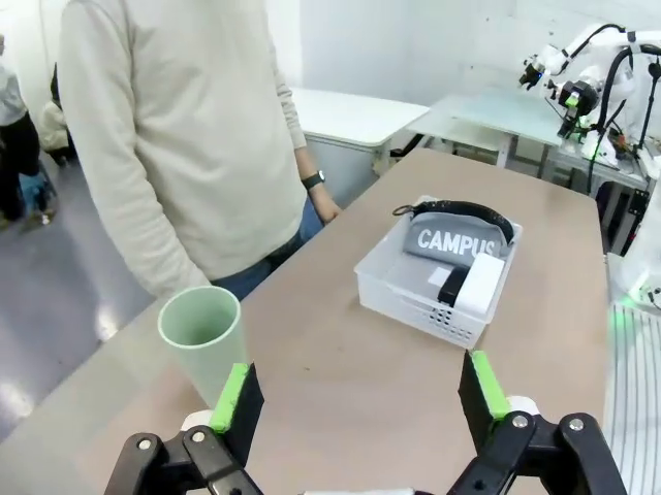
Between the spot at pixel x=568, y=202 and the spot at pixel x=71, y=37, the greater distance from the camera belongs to the spot at pixel x=568, y=202.
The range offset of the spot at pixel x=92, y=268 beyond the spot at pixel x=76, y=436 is 872 mm.
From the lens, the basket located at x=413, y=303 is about 525 mm away.
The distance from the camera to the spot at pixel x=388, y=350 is 526 mm.
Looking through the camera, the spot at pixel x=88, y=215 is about 2573 mm away.
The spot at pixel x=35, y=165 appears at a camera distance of 2299 mm.
